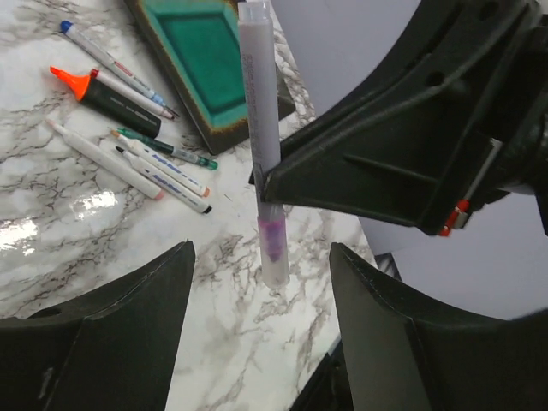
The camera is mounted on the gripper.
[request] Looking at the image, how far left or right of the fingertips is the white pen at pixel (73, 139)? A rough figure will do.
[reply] About 0.16 m to the left, I think.
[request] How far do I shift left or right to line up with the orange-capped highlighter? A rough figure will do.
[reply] Close to 0.15 m to the left.
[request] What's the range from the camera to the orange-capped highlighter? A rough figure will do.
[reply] It's roughly 0.29 m from the lens.
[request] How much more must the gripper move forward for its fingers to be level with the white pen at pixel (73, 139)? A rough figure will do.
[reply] Around 0.14 m to go.
